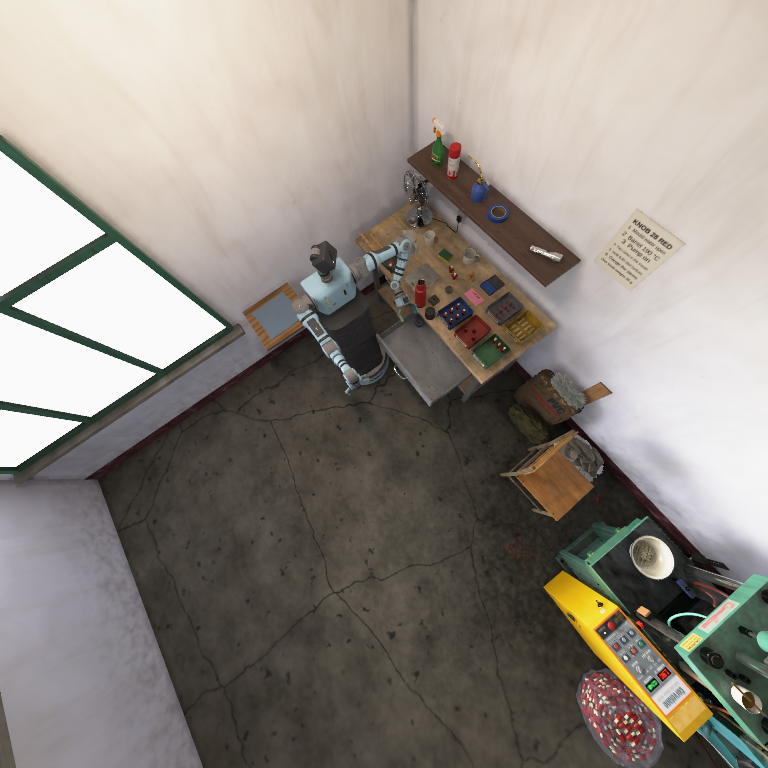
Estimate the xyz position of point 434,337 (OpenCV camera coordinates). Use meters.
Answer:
(0.377, -0.347, 2.270)

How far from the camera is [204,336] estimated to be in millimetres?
2393

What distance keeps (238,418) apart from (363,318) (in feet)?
6.118

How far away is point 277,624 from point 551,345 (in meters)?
3.093

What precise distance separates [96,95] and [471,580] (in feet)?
11.381

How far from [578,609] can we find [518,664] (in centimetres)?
78.5

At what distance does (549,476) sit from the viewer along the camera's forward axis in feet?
7.222

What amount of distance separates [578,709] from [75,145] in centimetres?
428.7

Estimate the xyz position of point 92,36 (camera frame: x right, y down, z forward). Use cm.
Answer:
(-100.6, -119.9, 104.9)

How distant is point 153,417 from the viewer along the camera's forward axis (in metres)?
2.788

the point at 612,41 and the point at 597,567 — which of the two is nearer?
the point at 612,41

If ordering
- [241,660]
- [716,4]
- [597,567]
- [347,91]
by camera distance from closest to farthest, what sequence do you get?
[716,4] < [347,91] < [597,567] < [241,660]

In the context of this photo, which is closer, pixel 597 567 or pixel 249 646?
pixel 597 567

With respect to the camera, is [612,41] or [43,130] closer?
[612,41]

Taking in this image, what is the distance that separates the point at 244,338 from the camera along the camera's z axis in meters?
2.691

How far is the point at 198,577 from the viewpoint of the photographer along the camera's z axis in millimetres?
2652

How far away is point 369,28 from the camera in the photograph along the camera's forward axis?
149.4 centimetres

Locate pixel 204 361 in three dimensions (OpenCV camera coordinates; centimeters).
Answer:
(-154.5, -19.4, 261.6)

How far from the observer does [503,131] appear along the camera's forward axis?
60.09 inches

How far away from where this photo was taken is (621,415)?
2063mm

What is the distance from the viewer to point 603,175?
4.164 ft

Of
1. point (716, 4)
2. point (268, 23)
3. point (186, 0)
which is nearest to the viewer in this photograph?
point (716, 4)

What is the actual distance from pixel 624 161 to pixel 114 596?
426.6cm
